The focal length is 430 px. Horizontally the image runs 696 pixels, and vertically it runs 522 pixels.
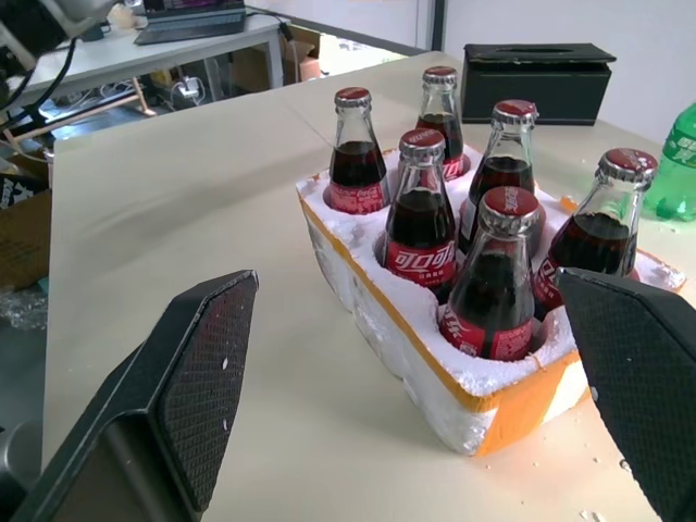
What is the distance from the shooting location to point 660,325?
0.068 m

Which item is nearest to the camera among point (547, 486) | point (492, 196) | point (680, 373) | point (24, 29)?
point (680, 373)

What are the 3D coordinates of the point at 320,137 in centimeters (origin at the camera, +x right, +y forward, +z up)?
(-3.5, 64.9, 18.6)

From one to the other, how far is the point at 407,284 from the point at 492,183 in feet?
0.321

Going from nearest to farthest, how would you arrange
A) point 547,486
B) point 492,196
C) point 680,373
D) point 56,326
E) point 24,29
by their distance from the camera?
point 680,373 < point 492,196 < point 547,486 < point 24,29 < point 56,326

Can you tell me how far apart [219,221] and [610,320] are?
18.69 inches

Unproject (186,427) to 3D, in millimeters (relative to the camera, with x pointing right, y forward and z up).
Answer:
(-23, 64, -25)

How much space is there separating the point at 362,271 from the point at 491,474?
15.2 centimetres

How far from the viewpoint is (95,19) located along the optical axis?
35.1 cm

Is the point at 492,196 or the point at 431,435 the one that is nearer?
the point at 492,196

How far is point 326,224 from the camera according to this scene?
0.333 m

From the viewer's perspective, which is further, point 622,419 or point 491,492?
point 491,492

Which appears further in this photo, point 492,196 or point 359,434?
point 359,434

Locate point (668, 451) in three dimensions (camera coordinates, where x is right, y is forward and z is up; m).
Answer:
(0.051, 0.067, -0.030)

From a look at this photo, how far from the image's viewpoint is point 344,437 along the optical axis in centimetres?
29.5

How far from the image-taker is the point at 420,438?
0.290m

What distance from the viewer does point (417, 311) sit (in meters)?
0.258

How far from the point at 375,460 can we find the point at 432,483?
38 millimetres

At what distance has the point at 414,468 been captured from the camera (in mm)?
275

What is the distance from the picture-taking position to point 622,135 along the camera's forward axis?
60.1cm

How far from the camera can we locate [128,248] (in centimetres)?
48.4

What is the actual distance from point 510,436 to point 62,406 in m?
0.333

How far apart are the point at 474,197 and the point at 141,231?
0.388 meters
